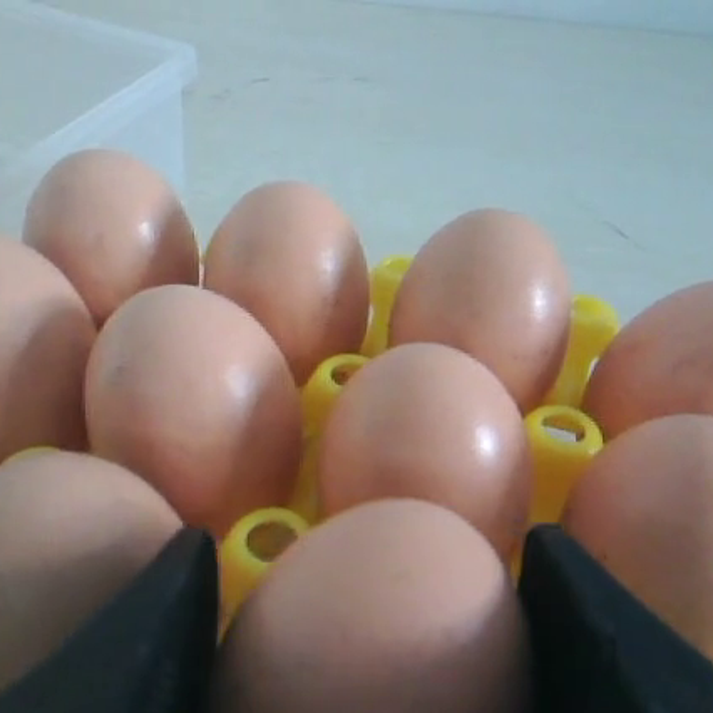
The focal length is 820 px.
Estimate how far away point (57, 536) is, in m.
0.117
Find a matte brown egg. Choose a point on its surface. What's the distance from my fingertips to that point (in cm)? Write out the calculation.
Where the fingertips would meet: at (370, 587), depth ≈ 12.0 cm
Matte brown egg: at (369, 702), depth ≈ 8.4 cm
Forward = object depth - fingertip depth = 8.4 - 12.0 = -3.6 cm
Right of the fingertips ≈ 0.0 cm
Down from the fingertips ≈ 0.2 cm
Total distance = √(forward² + right² + down²) = √((-3.6)² + 0.0² + 0.2²) = 3.6 cm
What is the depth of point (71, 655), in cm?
8.3
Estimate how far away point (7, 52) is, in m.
0.314
